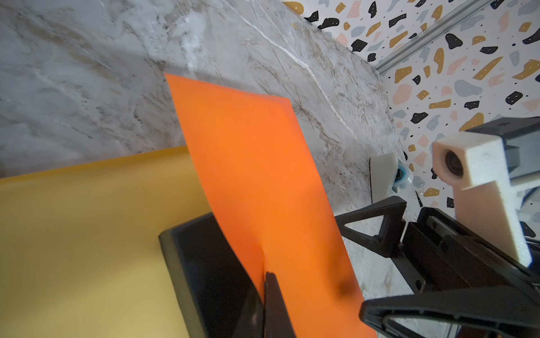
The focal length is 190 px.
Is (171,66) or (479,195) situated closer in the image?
(479,195)

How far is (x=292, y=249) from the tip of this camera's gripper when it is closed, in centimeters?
3.0

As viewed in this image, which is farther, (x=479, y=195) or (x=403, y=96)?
(x=403, y=96)

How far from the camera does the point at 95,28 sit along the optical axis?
6.27 inches

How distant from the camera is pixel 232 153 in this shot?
4.36 inches

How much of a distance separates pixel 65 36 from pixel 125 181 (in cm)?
11.4

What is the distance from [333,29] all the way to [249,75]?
1.210 ft

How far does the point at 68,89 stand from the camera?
14.0 cm

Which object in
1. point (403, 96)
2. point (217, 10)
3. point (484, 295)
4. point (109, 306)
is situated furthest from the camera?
point (403, 96)

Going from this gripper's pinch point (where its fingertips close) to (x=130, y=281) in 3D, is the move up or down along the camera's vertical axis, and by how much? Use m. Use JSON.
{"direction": "down", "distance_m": 0.020}

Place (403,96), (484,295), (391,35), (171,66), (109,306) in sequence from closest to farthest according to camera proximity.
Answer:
(484,295)
(109,306)
(171,66)
(391,35)
(403,96)

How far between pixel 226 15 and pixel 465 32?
674 mm

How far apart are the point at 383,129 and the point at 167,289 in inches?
22.95

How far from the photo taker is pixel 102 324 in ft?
0.401

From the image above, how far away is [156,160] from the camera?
0.163 m

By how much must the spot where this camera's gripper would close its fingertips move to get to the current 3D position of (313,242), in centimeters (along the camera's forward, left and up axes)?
(4.1, -3.4, 0.6)

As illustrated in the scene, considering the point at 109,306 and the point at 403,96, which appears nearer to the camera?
the point at 109,306

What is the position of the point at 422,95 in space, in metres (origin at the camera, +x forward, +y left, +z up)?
(0.595, -0.489, 0.238)

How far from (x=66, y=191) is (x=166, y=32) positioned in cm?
16.9

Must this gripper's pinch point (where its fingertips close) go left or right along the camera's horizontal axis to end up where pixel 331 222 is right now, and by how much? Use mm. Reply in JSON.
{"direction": "right", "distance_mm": 53}

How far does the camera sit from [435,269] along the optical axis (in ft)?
0.528

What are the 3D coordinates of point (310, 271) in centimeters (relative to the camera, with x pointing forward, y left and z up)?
(12.6, -2.9, -6.0)

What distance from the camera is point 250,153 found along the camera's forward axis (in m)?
0.119

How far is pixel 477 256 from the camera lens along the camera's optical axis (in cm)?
12.7

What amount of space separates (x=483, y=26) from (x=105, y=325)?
89.3cm

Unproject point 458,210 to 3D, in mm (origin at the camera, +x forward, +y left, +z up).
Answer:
(159, -161, -27)

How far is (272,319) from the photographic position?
6.4 centimetres
